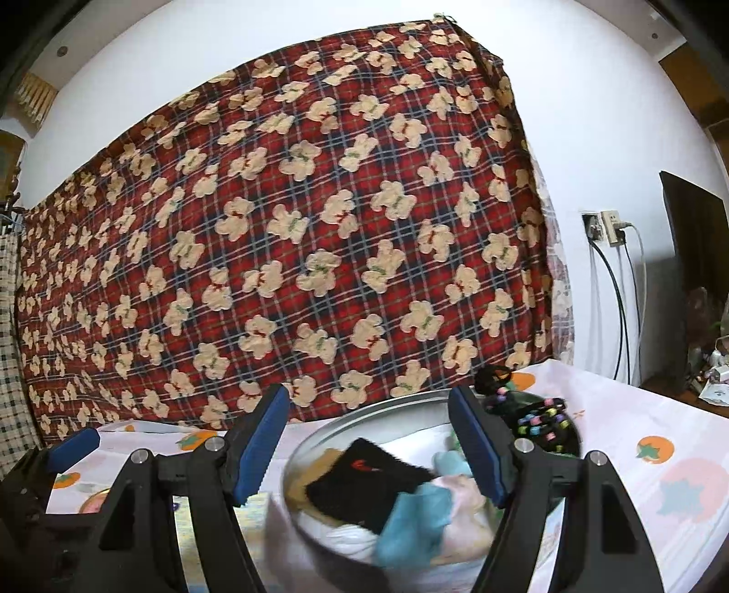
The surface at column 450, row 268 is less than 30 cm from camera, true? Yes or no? No.
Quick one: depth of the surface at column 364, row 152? 43.1 cm.
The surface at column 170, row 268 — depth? 42.2 cm.
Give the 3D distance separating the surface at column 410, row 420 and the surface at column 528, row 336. 31.2 cm.
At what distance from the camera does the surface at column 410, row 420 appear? 35.4 cm.
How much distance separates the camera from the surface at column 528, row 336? 49.2 cm.
